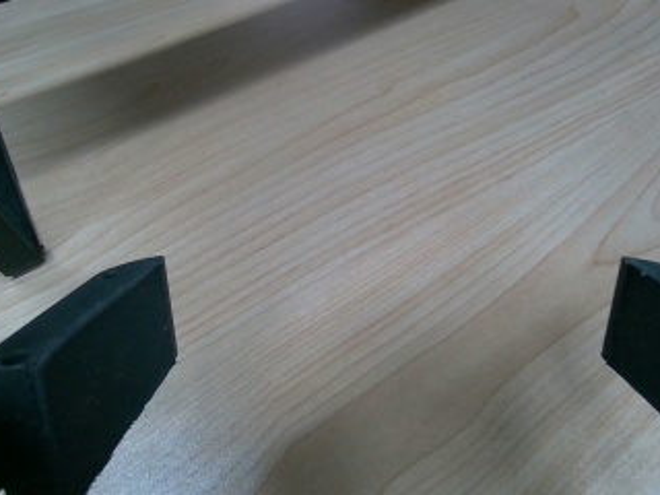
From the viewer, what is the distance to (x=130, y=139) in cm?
13.5

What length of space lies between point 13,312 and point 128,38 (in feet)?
0.428

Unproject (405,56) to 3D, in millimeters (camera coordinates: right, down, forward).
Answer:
(26, -67, 156)

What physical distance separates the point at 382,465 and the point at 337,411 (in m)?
0.012

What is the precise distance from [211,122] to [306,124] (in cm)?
3.0

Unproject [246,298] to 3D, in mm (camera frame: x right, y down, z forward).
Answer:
(-18, 11, 95)

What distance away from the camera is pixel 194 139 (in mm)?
133

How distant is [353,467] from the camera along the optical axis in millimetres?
72

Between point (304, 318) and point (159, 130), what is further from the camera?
point (159, 130)

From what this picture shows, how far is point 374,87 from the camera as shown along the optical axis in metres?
0.144

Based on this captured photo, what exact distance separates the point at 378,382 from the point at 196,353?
3.5cm

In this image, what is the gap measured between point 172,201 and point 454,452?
0.289ft

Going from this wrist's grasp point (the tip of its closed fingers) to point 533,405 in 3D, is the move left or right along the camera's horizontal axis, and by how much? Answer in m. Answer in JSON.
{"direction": "right", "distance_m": 0.022}

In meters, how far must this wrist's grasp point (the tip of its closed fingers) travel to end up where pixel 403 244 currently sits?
0.015

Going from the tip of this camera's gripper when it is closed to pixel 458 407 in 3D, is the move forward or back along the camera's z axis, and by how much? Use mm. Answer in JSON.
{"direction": "back", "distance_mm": 37}

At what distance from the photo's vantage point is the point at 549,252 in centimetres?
9.6

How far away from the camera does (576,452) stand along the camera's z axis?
7.0 cm

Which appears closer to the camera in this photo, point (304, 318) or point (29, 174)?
point (304, 318)

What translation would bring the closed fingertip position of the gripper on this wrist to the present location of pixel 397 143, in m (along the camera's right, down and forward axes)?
(0.006, -0.037, 0.011)

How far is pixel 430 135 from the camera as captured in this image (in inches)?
4.96

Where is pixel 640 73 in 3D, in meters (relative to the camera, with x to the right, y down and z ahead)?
(0.099, -0.055, 0.138)

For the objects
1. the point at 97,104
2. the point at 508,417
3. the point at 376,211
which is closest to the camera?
the point at 508,417

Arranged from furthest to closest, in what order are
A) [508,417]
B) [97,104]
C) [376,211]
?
[97,104] > [376,211] > [508,417]

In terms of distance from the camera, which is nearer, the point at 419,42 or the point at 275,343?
the point at 275,343

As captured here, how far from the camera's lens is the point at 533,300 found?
0.291ft

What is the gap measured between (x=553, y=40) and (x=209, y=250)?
0.462 ft

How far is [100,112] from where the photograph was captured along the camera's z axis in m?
0.147
